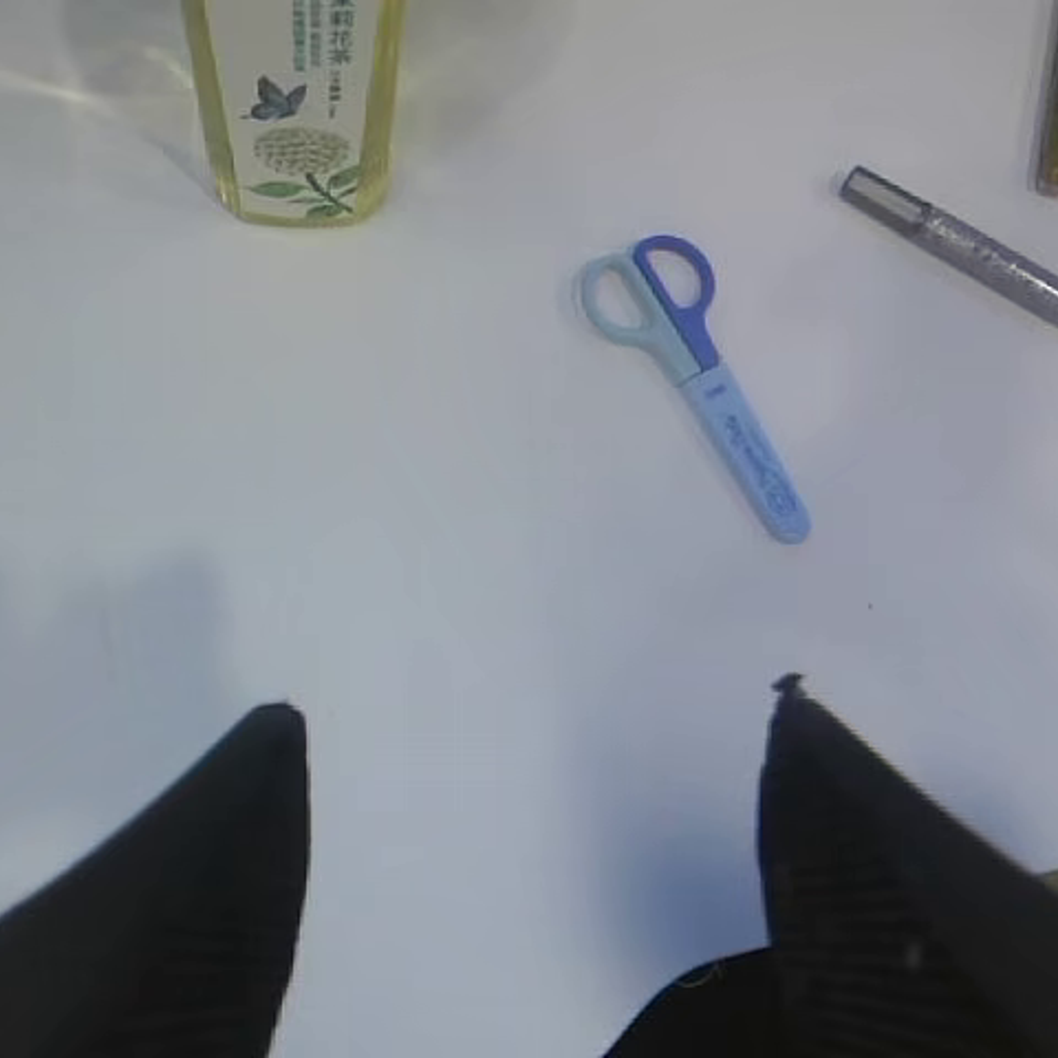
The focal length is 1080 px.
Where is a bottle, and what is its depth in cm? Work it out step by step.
Location: (298, 76)
Edge pixels: (201, 113), (391, 113)
Size in pixels = 391 - 201 = 190 px
True size ~ 5.6 cm
Distance from the camera = focal length * true size / size in pixels = 1080 * 5.6 / 190 = 31.8 cm
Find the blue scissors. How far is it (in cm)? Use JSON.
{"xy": [675, 331], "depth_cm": 38.9}
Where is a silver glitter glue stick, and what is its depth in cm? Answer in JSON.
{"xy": [1028, 285], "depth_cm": 41.8}
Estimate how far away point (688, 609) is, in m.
0.368
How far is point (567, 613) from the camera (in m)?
0.360
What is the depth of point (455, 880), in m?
0.332
